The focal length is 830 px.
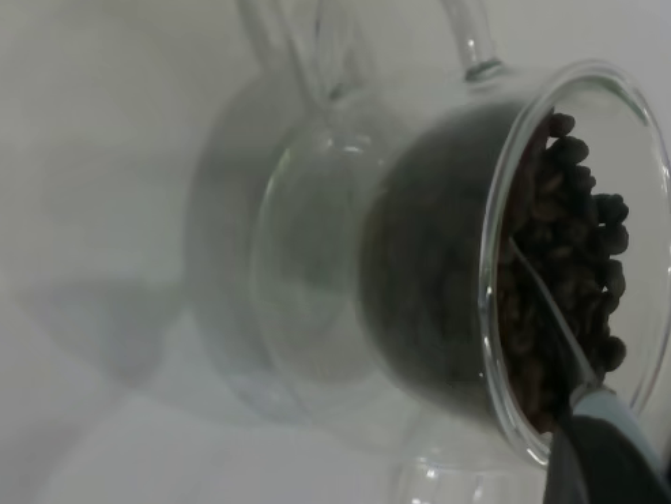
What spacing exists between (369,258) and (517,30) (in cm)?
15.4

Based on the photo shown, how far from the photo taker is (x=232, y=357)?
0.220 metres

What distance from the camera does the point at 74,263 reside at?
0.188 m

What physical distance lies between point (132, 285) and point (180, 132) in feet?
0.131

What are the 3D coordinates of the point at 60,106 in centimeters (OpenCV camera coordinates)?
(-6.0, -3.2, 18.5)

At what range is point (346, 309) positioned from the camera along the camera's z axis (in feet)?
0.810

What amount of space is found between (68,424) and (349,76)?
0.127m

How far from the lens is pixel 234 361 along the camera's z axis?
22.1cm

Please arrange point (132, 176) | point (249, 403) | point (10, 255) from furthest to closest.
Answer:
point (249, 403)
point (132, 176)
point (10, 255)

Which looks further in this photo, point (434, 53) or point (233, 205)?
point (434, 53)

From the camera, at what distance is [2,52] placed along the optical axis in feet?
0.577

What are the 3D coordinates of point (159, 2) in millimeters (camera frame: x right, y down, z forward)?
(-42, -60, 203)

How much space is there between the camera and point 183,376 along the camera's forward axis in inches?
8.23

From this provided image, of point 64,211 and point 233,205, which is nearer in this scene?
point 64,211

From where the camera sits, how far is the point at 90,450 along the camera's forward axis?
7.53 inches

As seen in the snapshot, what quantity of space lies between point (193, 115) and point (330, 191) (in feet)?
0.153

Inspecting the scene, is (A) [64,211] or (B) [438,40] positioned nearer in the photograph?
(A) [64,211]

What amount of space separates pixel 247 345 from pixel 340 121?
0.071 m

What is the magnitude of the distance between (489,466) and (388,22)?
0.530ft

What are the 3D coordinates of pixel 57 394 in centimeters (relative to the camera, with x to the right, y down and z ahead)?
(-6.2, 3.2, 18.5)

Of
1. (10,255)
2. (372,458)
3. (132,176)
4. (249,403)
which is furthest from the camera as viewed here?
(372,458)

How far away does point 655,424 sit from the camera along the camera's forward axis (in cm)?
40.7

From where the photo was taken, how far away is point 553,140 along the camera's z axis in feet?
0.636
